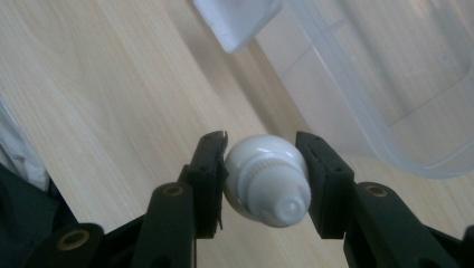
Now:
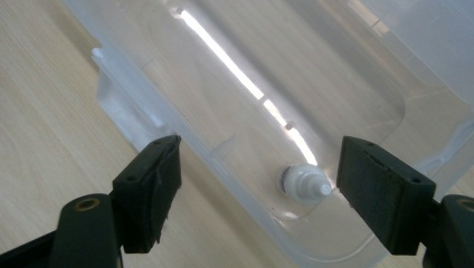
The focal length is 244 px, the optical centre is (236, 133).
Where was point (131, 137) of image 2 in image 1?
[211, 19]
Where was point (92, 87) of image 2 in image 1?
out of view
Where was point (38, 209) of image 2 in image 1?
[80, 94]
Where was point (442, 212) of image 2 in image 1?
on the gripper
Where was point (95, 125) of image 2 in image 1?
[151, 16]
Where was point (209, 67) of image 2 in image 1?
out of view
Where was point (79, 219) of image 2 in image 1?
on the gripper
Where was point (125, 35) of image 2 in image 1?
out of view
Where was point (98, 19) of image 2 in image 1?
out of view
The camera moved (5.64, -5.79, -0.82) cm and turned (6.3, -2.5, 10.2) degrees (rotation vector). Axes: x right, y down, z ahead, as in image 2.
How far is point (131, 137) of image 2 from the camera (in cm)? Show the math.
In image 1: (211, 19)
Lens distortion: small
Corrected for the turn = (211, 19) rotated by (-6.3, 2.5, -10.2) degrees = (206, 55)
Parallax in y = 55 − 137 = -82 px
Pixels from centre = 55 − 133 = -78 px
Depth = (focal length × move down − pixels from centre × move ahead) / parallax = (244 × (-5.79) − (-78) × (-0.82)) / (-82) = (-1412.76 − 63.96) / (-82) = -1476.72 / (-82) = 18.0 cm
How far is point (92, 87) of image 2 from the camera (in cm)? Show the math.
In image 1: out of view, so can't triangulate
Estimated depth ≈ 23.9 cm
